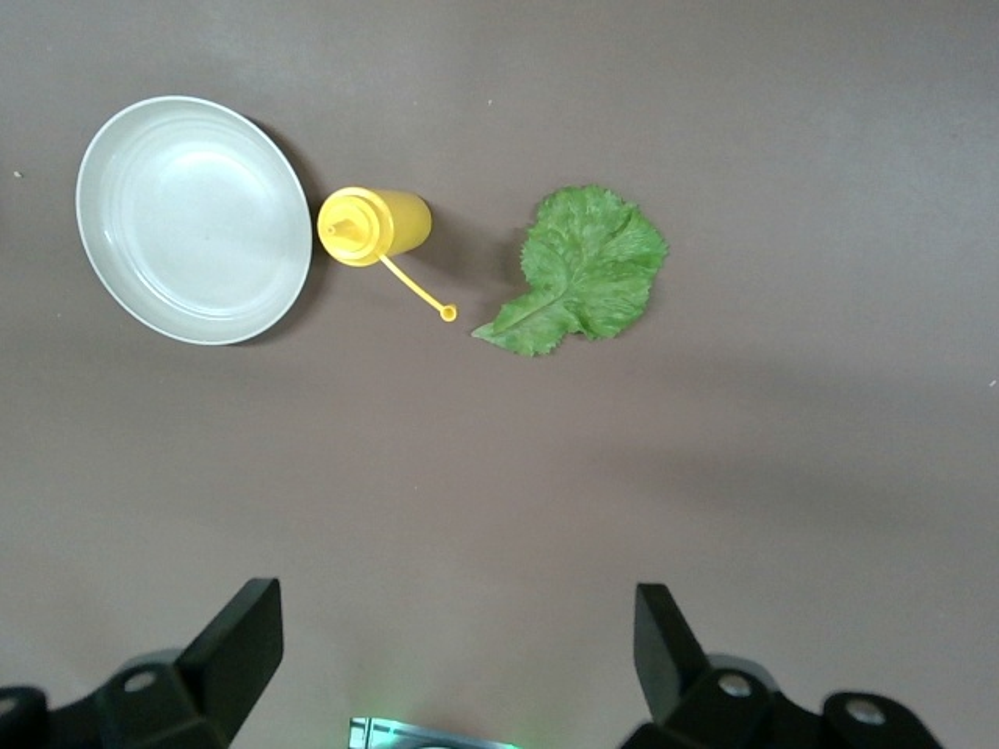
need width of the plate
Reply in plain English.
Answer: Side to side, the width of the plate is about 20.0 cm.
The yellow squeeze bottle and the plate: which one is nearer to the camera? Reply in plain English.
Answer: Comparing the yellow squeeze bottle and the plate, the smaller distance from the camera belongs to the yellow squeeze bottle.
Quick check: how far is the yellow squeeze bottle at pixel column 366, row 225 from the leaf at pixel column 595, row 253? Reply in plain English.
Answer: The direct distance between the yellow squeeze bottle at pixel column 366, row 225 and the leaf at pixel column 595, row 253 works out to 20.4 cm.
